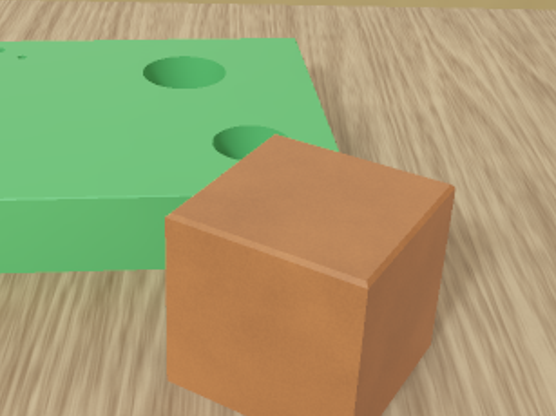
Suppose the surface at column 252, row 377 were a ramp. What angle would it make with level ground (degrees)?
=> about 90°
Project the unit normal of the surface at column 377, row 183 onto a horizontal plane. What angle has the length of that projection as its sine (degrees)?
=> about 0°
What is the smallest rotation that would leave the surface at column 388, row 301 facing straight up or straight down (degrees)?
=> about 90°
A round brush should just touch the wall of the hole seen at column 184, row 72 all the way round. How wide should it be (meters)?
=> about 0.04 m
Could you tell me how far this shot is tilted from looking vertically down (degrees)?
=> about 59°
